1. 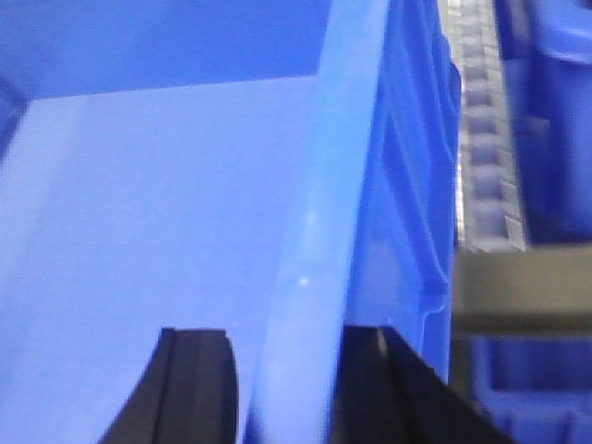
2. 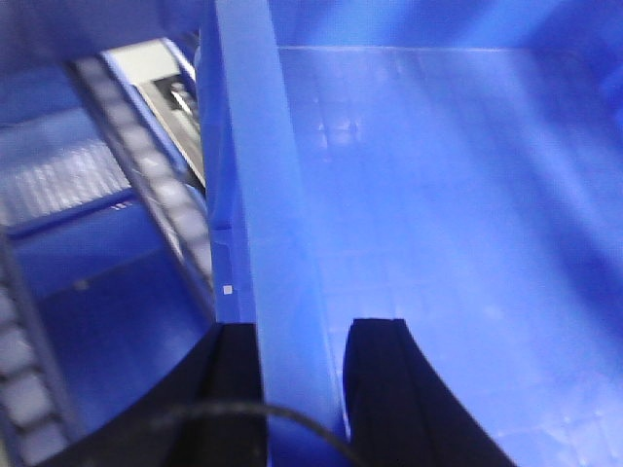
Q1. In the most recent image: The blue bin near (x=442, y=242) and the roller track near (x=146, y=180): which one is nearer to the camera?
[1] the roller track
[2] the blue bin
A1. [2] the blue bin

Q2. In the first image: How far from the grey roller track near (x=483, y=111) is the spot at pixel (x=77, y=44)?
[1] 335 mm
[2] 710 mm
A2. [1] 335 mm

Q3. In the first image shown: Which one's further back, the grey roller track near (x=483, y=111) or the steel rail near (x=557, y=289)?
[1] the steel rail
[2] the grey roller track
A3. [2] the grey roller track

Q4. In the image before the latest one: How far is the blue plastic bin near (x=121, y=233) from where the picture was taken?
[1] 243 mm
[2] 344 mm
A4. [2] 344 mm

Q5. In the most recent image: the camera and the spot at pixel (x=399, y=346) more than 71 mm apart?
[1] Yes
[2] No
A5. [1] Yes

